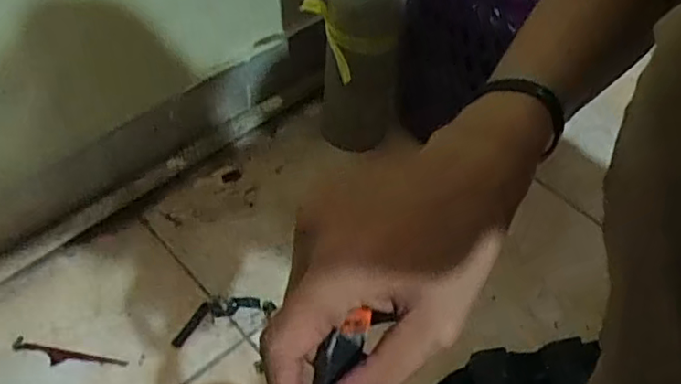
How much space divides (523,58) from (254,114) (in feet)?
1.543

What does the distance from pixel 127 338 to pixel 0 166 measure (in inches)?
7.78

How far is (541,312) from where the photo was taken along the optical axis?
0.645 metres

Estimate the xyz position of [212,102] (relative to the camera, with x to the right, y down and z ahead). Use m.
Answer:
(-0.152, -0.106, 0.726)

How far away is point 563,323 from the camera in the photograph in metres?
0.642

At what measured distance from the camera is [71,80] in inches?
24.32

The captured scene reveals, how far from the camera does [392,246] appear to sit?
261 mm

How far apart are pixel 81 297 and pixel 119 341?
0.220 ft

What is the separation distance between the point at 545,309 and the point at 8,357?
0.534 meters

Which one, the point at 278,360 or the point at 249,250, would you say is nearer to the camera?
the point at 278,360

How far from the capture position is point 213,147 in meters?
0.750

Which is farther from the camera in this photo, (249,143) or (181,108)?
(249,143)

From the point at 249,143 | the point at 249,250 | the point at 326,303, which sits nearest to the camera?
the point at 326,303

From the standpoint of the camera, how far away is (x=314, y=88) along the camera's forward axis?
810 millimetres

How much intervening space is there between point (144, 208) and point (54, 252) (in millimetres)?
102

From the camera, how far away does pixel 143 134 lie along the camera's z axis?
2.247 ft

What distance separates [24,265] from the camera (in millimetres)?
623

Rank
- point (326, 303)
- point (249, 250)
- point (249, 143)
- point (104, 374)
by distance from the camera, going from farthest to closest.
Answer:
point (249, 143)
point (249, 250)
point (104, 374)
point (326, 303)

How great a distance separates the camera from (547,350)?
563mm

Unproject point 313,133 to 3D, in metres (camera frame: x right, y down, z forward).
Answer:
(-0.035, -0.078, 0.816)

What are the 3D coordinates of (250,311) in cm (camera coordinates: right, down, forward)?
(-9.1, 12.1, 61.8)

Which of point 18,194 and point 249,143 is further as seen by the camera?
point 249,143

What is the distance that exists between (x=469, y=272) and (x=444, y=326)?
0.086ft
